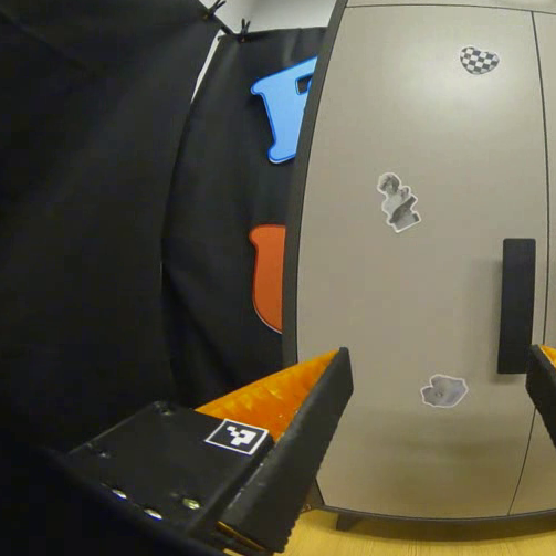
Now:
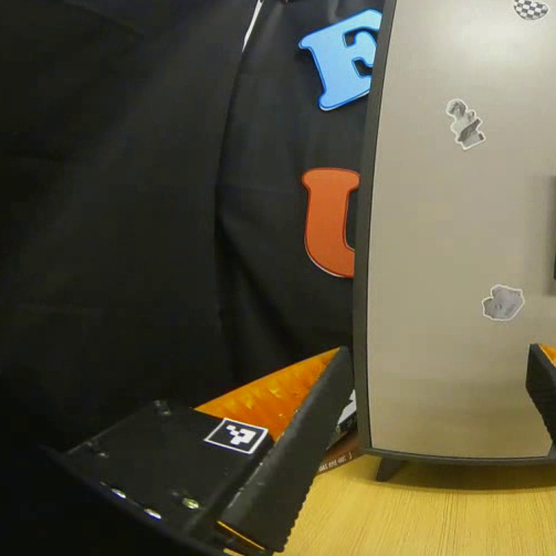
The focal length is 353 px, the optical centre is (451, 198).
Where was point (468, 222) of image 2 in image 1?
[401, 310]
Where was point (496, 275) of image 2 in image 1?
[436, 364]
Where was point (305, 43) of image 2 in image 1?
[258, 88]
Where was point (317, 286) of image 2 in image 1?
[264, 344]
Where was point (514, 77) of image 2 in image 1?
[456, 144]
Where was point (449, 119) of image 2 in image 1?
[380, 197]
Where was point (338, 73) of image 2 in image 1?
[288, 123]
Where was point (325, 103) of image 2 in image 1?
[274, 155]
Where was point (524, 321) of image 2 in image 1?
[467, 408]
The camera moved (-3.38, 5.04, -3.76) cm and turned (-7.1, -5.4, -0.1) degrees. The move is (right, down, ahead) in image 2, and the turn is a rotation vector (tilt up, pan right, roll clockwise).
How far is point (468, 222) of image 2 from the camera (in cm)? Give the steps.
Same point in image 1: (401, 310)
Lens distortion: too large to triangulate
Depth ~ 36.7 cm
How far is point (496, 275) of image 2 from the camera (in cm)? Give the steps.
Same point in image 1: (436, 364)
Lens distortion: too large to triangulate
Depth ~ 36.4 cm
